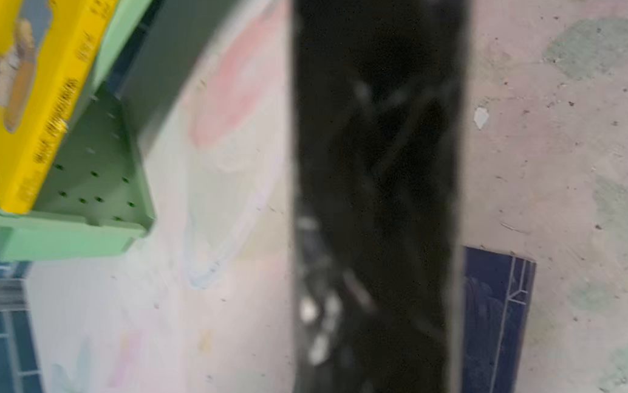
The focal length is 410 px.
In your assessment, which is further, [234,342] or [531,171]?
[234,342]

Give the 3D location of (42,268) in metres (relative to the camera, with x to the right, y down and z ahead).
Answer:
(-0.362, 0.091, 0.621)

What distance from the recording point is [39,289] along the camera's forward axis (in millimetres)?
618

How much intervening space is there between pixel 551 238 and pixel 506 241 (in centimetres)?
2.3

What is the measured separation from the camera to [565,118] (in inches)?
7.73

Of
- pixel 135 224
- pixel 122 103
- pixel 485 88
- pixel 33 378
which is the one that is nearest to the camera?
pixel 485 88

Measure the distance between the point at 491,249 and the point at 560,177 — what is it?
5.1 centimetres

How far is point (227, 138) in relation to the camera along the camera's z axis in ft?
1.25

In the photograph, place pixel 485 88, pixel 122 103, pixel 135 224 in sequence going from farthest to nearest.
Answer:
pixel 122 103
pixel 135 224
pixel 485 88

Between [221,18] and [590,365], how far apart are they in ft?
1.31

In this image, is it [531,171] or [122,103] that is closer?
[531,171]

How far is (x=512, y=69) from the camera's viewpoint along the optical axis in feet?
0.72

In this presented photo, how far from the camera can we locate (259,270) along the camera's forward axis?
0.33 meters

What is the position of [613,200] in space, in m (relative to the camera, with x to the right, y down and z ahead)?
(0.146, 0.002, 0.177)

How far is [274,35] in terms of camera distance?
35.8cm

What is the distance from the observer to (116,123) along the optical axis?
486mm

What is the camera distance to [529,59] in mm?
213

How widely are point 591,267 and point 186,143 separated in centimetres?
36.1

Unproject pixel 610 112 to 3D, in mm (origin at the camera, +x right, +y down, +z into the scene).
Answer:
(148, -39, 183)

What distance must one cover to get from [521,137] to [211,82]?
297 millimetres

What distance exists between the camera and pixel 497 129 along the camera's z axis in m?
0.22

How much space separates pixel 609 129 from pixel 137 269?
0.43 metres

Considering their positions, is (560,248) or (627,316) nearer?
(627,316)
